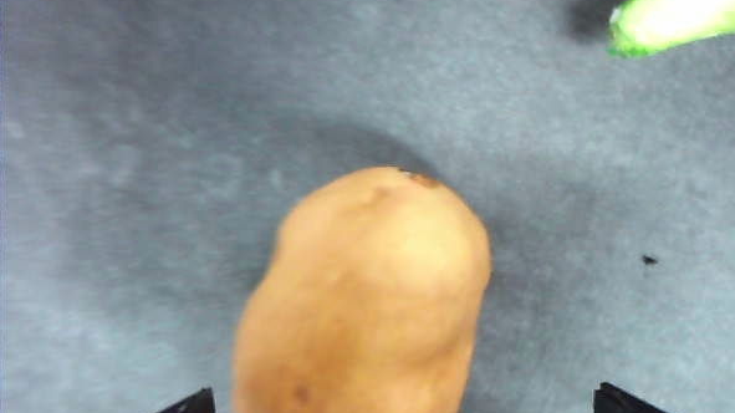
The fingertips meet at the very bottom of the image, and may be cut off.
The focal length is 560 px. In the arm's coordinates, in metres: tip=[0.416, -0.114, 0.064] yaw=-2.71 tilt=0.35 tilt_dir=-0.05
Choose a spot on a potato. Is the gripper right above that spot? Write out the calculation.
Potato: pixel (365, 336)
Spot straight below the gripper: (409, 400)
Error right in the image ≈ -0.009 m
Error up in the image ≈ 0.015 m
Image right, in the arm's axes = (cos(yaw), sin(yaw)) = (cos(-2.71), sin(-2.71)) = (-0.908, -0.418)
Image up, in the arm's axes = (-sin(yaw), cos(yaw)) = (0.418, -0.908)
Move = error right × image right + error up × image up = -0.009 × (-0.908, -0.418) + 0.015 × (0.418, -0.908) = (0.014, -0.010) m
Target = tip + move = (0.416, -0.114) + (0.014, -0.010) = (0.430, -0.124) m
Length of the move = √(0.014² + (-0.010)²) = 0.017 m
Lined up (within 0.02 m)? 0.017 < 0.02, so yes
